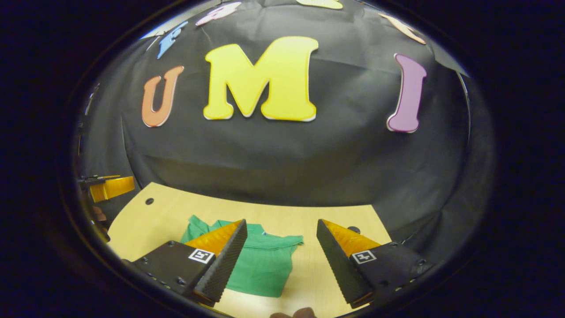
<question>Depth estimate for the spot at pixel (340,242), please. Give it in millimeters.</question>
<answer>Roughly 92 mm.</answer>
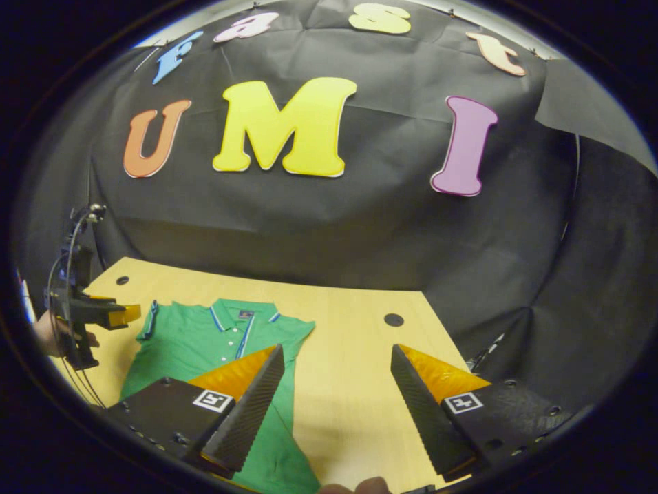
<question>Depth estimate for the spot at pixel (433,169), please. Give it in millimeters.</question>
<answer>Roughly 462 mm.</answer>
